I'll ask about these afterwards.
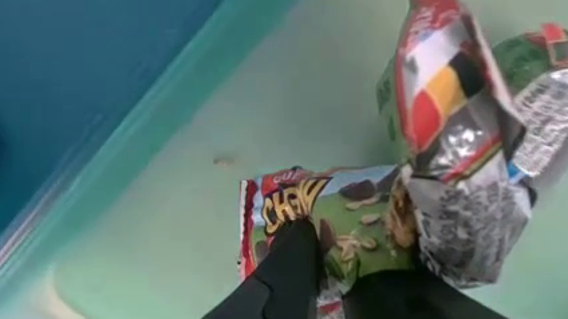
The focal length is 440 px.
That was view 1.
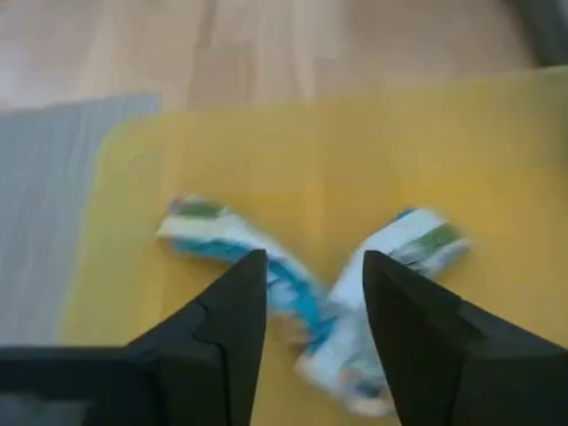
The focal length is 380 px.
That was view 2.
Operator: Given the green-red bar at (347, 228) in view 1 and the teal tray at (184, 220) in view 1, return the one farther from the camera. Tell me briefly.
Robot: The teal tray is deeper.
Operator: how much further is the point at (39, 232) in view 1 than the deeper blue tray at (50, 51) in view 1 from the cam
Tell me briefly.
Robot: Estimated 22 mm.
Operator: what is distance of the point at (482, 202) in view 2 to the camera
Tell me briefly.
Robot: The depth is 212 mm.
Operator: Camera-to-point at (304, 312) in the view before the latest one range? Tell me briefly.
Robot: 62 mm or so.
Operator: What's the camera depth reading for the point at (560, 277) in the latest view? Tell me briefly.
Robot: Around 188 mm.
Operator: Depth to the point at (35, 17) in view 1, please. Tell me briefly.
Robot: Roughly 131 mm from the viewpoint.
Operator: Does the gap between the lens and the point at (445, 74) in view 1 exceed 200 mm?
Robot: no
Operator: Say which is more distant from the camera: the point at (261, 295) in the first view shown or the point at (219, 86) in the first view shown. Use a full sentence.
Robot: I think the point at (219, 86) in the first view shown.
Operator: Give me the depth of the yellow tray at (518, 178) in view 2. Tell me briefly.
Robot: 215 mm or so.
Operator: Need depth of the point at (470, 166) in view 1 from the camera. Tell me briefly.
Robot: 73 mm, roughly.
